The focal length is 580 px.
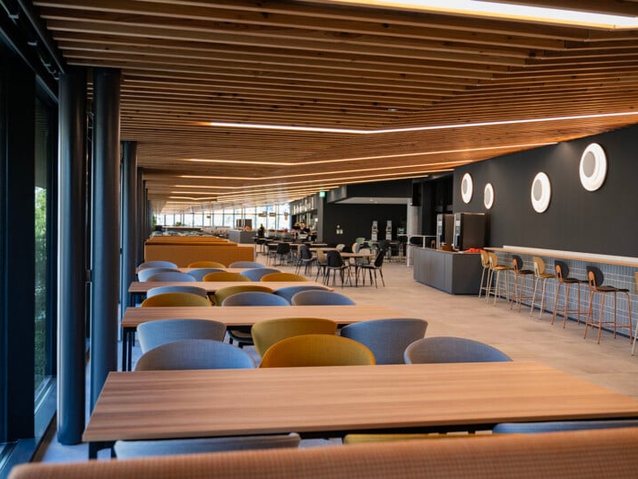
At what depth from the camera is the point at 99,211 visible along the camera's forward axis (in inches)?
175

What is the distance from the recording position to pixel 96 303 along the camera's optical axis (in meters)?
4.48

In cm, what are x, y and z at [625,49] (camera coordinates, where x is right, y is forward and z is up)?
(225, 429, 139)

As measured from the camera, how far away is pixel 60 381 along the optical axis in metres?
3.99

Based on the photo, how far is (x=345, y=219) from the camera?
27005 millimetres

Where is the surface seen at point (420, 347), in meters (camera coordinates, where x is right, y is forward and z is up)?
(0.51, 2.89, -0.54)

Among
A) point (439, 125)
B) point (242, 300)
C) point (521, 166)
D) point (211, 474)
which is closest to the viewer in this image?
point (211, 474)

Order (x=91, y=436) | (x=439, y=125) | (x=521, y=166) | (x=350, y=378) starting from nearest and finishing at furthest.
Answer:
(x=91, y=436)
(x=350, y=378)
(x=439, y=125)
(x=521, y=166)

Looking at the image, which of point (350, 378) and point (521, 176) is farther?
point (521, 176)

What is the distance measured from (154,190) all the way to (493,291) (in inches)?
492

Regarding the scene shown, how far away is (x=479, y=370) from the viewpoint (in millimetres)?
2554

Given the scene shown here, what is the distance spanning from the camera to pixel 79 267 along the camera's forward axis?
159 inches

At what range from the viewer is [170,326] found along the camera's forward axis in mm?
3360

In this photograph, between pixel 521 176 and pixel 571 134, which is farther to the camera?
pixel 521 176

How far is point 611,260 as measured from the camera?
7.83 m

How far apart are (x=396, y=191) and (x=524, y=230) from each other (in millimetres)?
9829

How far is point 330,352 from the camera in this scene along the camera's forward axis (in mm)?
2824

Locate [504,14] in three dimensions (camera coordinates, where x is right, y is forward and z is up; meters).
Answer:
(1.09, 3.42, 1.32)

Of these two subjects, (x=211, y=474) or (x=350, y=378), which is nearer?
(x=211, y=474)

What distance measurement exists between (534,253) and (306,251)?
7.04 m

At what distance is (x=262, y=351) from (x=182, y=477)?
2.38 metres

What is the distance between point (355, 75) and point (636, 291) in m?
5.15

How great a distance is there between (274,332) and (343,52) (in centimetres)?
200
